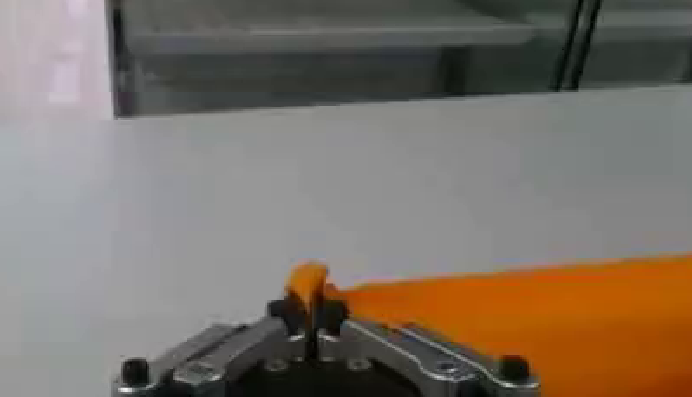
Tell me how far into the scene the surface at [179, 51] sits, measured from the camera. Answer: The surface at [179, 51] has a depth from the camera of 1062 mm.
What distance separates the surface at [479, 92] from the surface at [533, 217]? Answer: distance from the surface at [479, 92] to the surface at [533, 217] is roughly 1220 mm
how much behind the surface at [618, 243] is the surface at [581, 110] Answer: Behind the surface at [618, 243], at a greater camera distance, sits the surface at [581, 110], by 242 mm.
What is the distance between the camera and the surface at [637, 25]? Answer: The distance from the camera to the surface at [637, 25] is 1483 mm.
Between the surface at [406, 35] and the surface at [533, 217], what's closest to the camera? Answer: Weighing the surface at [406, 35] against the surface at [533, 217] for camera distance, the nearer is the surface at [533, 217].
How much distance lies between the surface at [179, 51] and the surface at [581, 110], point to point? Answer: The vector from the surface at [179, 51] to the surface at [581, 110] has a length of 726 mm.
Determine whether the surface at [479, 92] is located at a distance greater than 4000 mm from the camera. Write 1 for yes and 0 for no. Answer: 0
